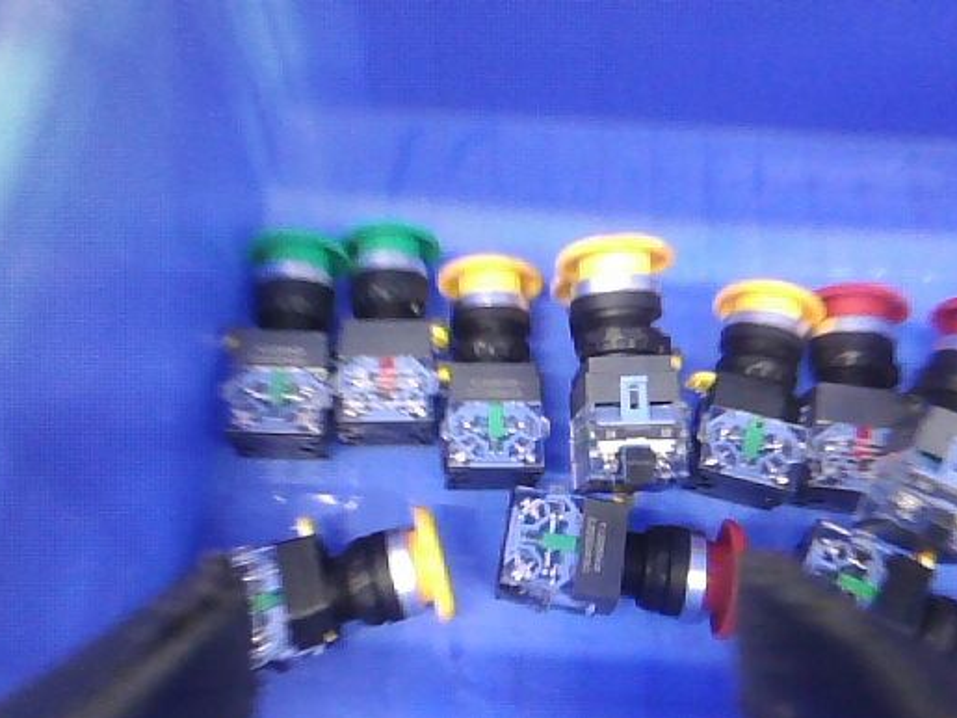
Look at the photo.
Looking down the gripper's axis, the fingertips are behind the yellow button at pixel 355,573 by 14 cm.
The red button at pixel 630,555 is positioned to the gripper's right.
The along-axis distance from the fingertips to the red button at pixel 630,555 works out to 15 cm.
With respect to the gripper tips, the lateral displacement of the yellow button at pixel 355,573 is 4 cm to the left.
